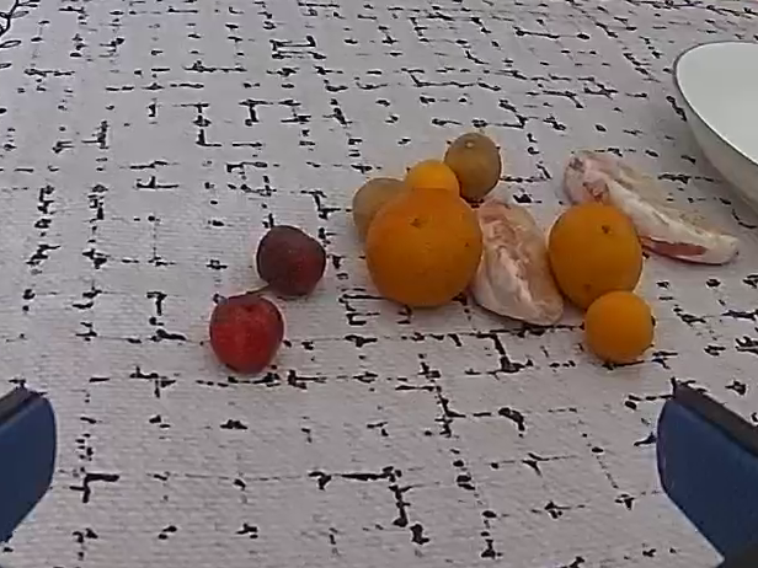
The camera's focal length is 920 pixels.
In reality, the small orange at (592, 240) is 3.3 cm wide.
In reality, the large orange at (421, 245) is 4.0 cm wide.
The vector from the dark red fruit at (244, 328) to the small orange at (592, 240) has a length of 12.7 cm.
